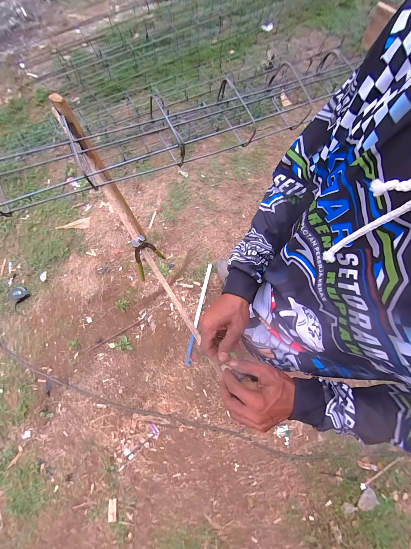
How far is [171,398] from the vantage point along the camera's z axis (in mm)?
1233

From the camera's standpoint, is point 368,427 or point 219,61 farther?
point 219,61

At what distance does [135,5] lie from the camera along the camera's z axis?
181.4cm

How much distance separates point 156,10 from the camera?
1853mm

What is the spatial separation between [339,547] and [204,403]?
906 mm

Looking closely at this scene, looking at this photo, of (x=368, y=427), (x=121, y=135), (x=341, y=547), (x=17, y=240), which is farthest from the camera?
(x=121, y=135)

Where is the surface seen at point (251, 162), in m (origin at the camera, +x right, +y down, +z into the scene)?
(0.351, -0.858, 1.739)

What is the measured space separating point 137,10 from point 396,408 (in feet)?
9.364

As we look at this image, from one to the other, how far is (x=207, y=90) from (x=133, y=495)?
267.9 centimetres

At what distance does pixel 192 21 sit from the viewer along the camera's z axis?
6.115ft

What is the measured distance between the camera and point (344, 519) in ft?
3.658

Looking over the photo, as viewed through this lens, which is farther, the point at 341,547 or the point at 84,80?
the point at 84,80

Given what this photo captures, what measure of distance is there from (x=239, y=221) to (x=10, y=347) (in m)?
1.577

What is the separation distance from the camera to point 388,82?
0.694 feet

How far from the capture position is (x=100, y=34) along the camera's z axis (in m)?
1.827

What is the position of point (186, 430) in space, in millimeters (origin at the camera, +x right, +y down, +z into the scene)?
(-100, 813, 1181)

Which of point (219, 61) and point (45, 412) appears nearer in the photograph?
point (45, 412)

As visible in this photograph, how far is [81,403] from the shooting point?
1211 millimetres

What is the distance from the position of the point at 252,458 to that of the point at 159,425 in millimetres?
505

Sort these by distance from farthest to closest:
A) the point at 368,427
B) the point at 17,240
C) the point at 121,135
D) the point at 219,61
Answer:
the point at 219,61
the point at 121,135
the point at 17,240
the point at 368,427

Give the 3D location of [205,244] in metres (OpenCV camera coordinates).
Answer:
(0.001, -0.196, 1.499)

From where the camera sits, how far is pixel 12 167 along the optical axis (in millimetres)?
1560

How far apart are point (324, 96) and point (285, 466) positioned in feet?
8.480
